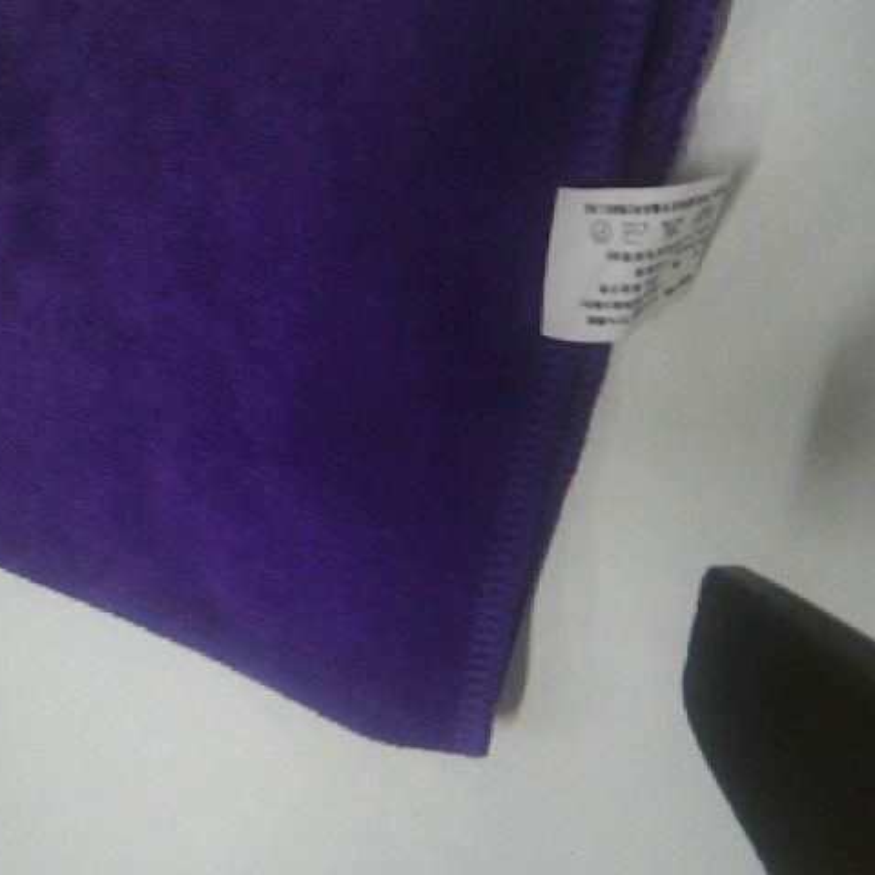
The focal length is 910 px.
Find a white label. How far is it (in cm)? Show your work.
Pixel: (627, 247)
Edges: (636, 188), (636, 319)
Span in pixels = 319 - 188 = 131 px
True span ~ 2.2 cm
Depth = focal length * true span / span in pixels = 910 * 2.2 / 131 = 15.3 cm
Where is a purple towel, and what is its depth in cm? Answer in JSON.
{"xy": [206, 365], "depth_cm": 18.7}
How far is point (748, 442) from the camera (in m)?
0.17
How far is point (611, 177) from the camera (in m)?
0.14
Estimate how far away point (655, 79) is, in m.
0.14
